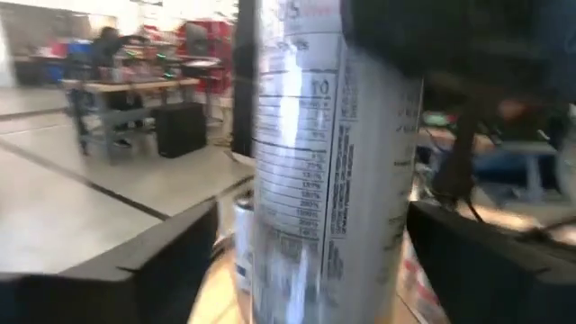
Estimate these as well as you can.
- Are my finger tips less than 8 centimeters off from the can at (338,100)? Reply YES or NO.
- YES
